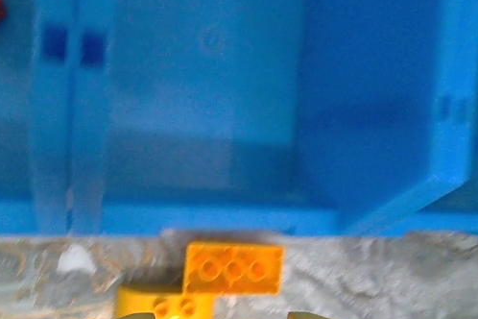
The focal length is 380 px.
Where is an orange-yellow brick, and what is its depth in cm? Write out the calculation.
Position in the image: (217, 268)
Opposite edges: (232, 293), (234, 244)
Span in pixels = √((234 - 232)² + (293 - 244)²) = 49 px
Physical span ≈ 3.1 cm
Distance = focal length × physical span / span in pixels = 380 × 3.1 / 49 = 24.0 cm
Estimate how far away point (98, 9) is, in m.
0.111
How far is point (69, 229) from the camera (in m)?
0.158
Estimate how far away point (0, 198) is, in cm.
15.6
